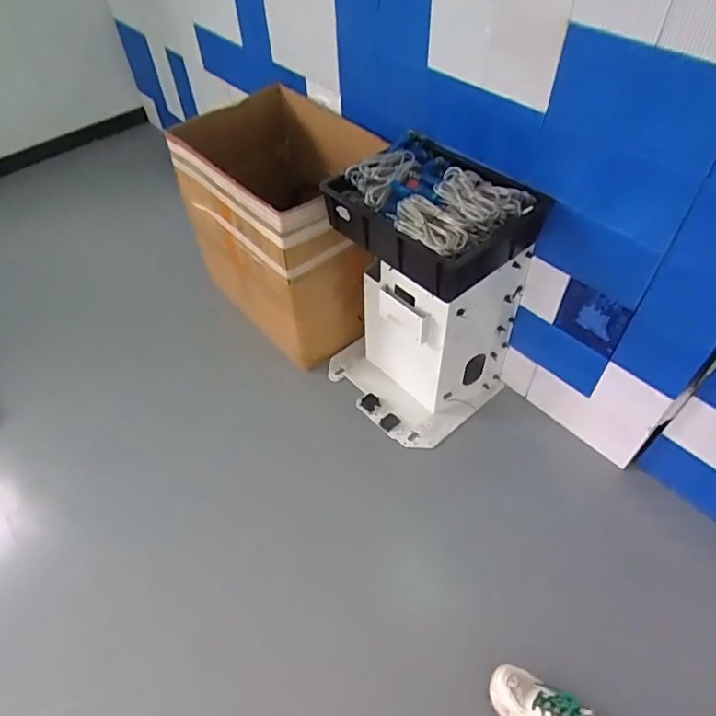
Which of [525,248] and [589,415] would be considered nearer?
[525,248]

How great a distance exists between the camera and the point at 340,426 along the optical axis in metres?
1.432

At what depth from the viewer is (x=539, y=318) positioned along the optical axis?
121.9cm

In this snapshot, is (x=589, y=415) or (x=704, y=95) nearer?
(x=704, y=95)

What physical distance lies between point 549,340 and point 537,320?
57 millimetres

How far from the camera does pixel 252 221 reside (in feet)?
4.018

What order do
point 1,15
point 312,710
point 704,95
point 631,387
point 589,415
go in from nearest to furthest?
point 704,95 → point 312,710 → point 631,387 → point 589,415 → point 1,15

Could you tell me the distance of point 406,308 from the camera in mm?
1182

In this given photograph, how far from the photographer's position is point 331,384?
4.913ft

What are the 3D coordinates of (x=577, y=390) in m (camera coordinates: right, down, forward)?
(0.522, 0.078, 1.254)

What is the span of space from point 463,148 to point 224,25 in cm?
92.4

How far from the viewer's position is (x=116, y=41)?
211.2 cm

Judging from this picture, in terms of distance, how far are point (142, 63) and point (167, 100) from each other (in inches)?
6.17

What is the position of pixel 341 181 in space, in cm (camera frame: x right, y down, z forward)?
(-3.5, -38.3, 114.6)

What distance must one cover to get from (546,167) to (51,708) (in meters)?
1.312

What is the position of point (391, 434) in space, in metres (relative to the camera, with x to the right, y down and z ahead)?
(0.088, 0.201, 1.381)

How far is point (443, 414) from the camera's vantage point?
1387mm

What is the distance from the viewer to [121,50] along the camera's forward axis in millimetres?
2156

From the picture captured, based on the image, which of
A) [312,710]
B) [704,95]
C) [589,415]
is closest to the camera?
[704,95]

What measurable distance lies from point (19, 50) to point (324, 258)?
5.374 feet

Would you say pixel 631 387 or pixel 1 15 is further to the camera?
pixel 1 15

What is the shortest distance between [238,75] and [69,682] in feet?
5.227

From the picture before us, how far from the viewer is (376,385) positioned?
1.460 metres
